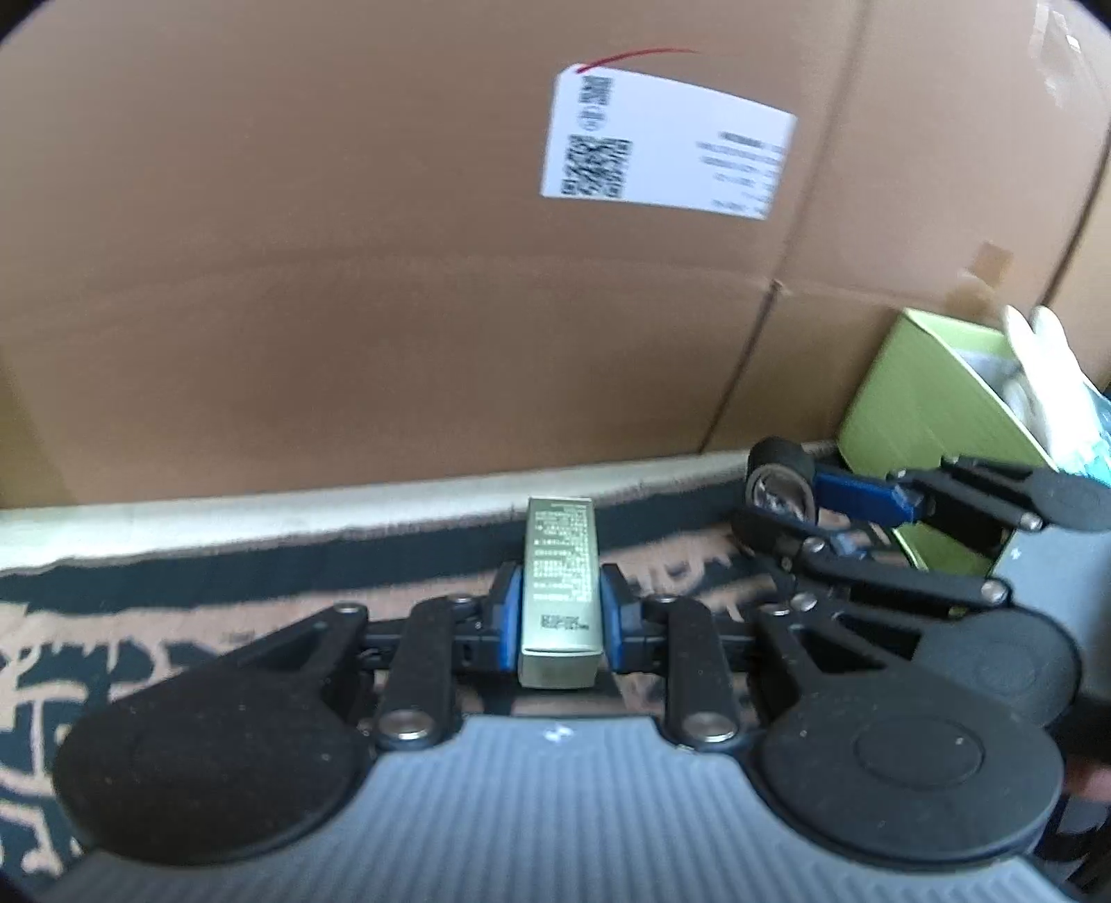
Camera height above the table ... 148 mm
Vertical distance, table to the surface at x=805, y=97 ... 167 mm
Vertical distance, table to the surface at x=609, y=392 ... 41 mm
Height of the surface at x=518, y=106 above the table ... 141 mm
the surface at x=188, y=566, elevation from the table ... 0 mm
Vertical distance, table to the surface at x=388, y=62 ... 151 mm
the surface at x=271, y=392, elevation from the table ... 50 mm
